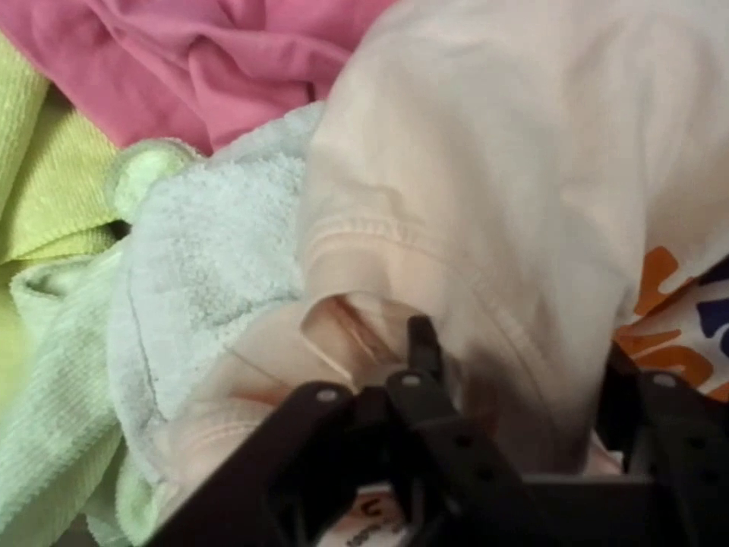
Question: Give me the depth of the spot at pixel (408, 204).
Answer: 0.151 m.

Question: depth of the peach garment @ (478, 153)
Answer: 0.149 m.

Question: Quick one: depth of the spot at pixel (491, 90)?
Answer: 0.150 m.

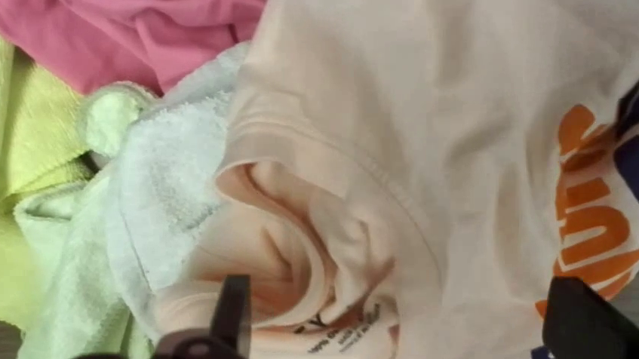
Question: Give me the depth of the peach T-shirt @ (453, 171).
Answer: 0.204 m.

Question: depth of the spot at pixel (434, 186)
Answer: 0.204 m.

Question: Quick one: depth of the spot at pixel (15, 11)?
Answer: 0.250 m.

